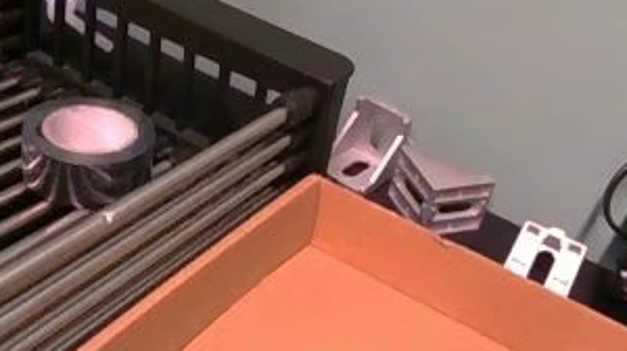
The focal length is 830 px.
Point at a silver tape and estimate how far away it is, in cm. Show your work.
Location: (88, 147)
Edge pixels: (21, 153), (153, 153)
Size in pixels = 153 - 21 = 132 px
Real size ≈ 5.8 cm
Depth = focal length * real size / size in pixels = 830 * 5.8 / 132 = 36.5 cm
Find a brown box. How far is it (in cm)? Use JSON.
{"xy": [324, 283], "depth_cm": 38.9}
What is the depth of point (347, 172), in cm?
47.7
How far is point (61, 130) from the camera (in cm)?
39.3
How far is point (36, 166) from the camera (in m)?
0.372
